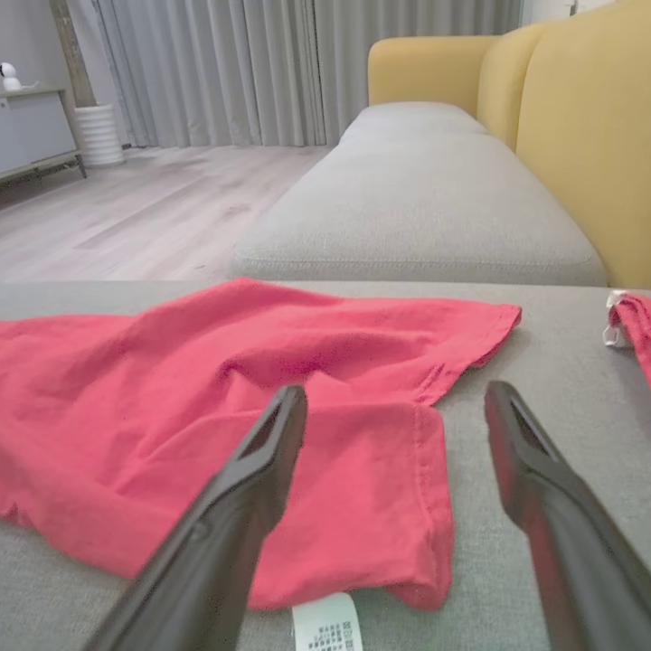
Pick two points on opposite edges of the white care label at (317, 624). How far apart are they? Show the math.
Real size ≈ 2.5 cm
Endpoints: (293, 626), (356, 621)
Size in the image = √((356 − 293)² + (626 − 621)²) = 63 px
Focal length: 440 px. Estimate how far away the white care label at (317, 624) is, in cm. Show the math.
Distance from the camera = focal length × real size / size in the image = 440 × 2.5 / 63 = 17.5 cm
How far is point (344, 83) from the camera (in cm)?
327.1
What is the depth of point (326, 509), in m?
0.198
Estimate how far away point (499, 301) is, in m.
0.409
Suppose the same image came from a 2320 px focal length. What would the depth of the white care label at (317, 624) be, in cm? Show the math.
Distance from the camera = focal length × real size / size in the image = 2320 × 2.5 / 63 = 92.1 cm
